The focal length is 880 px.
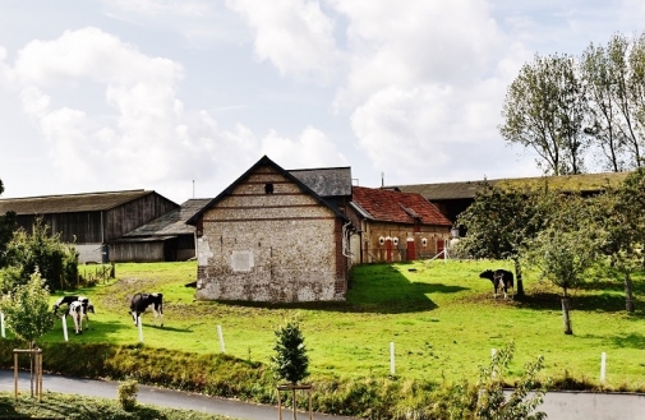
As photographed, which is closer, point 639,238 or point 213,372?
point 213,372

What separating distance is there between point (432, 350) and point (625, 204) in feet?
53.3

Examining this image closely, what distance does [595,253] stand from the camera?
3880 centimetres

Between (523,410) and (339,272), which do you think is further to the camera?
(339,272)

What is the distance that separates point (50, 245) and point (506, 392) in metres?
31.9

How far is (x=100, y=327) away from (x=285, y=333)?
16.6m

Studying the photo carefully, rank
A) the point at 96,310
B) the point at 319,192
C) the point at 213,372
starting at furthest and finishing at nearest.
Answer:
the point at 319,192, the point at 96,310, the point at 213,372

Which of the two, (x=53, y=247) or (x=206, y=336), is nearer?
(x=206, y=336)

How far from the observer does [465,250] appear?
1783 inches

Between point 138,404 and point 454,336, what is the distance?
48.3 feet

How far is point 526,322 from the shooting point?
4130cm

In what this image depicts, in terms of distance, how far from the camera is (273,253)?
48750mm

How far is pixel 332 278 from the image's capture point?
47940 mm

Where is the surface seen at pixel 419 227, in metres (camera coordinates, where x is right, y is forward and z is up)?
(7.68, 70.14, -1.42)

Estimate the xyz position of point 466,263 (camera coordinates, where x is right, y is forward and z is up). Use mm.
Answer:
(9200, 56670, -3428)

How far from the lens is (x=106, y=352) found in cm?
3497

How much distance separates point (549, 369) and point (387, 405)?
5839mm

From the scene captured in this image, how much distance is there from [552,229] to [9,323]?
79.4ft

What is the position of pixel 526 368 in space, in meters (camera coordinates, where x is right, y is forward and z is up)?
(4.34, 18.93, -3.37)

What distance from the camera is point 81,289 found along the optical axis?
52.1 metres

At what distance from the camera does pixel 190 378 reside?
107 ft

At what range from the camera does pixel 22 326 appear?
30013 millimetres

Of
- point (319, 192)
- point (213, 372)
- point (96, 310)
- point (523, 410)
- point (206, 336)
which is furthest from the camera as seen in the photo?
point (319, 192)
